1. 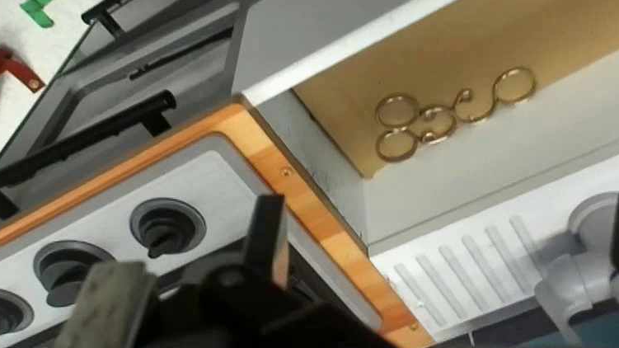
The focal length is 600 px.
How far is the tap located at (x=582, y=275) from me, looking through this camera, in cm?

36.9

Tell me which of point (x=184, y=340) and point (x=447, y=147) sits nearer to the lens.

point (x=184, y=340)

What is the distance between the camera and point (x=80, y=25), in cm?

99.2

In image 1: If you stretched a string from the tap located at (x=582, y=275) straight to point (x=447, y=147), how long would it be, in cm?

16.0

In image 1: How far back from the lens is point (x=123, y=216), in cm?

40.3

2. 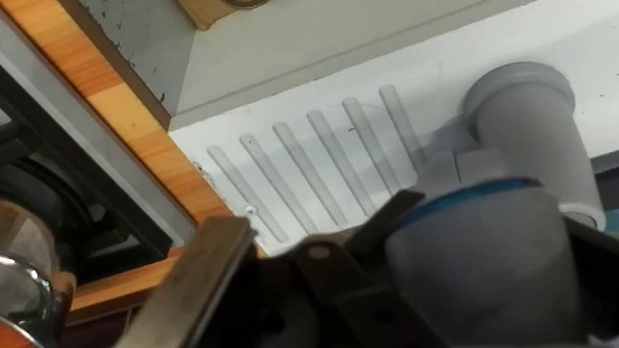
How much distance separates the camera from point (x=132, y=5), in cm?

30.3

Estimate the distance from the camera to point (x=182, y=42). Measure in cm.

34.1

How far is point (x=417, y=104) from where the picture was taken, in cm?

28.6

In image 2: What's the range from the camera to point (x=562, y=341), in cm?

11.8

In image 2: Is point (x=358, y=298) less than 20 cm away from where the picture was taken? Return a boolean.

True

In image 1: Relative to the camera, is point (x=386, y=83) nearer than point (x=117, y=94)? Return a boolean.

True

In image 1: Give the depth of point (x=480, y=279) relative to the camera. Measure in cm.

45.5

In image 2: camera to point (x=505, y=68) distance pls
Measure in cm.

26.7

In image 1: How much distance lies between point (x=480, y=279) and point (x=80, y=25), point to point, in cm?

80.0

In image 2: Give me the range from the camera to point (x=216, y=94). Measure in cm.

30.5

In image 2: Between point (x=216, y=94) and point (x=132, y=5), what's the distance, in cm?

6.0

